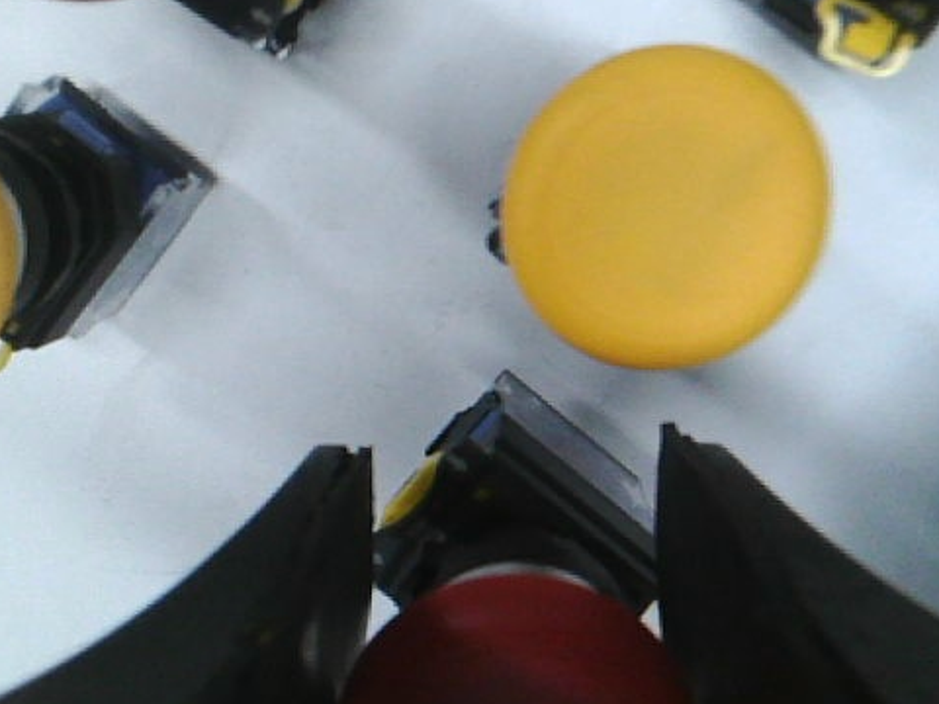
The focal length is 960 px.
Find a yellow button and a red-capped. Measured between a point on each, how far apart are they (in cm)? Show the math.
Yellow button: pixel (664, 198), depth ~ 11.1 cm
Red-capped: pixel (513, 681), depth ~ 9.5 cm
Offset across the image ~ 5.2 cm
Depth offset = 11.1 - 9.5 = 1.6 cm
Straight-line distance = sqrt(offset across the image**2 + depth offset**2) = sqrt(5.2**2 + 1.6**2) = 5.4 cm
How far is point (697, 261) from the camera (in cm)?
11.2
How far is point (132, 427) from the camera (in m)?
0.19
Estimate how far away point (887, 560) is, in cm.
19.9
